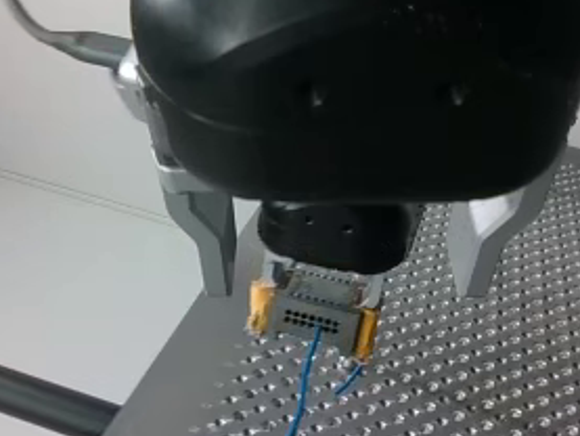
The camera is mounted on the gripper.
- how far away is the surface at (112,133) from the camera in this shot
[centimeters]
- 165.1 centimeters.
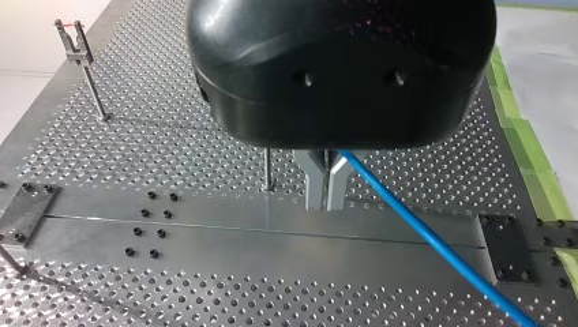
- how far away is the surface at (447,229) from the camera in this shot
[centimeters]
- 55.1 centimeters.
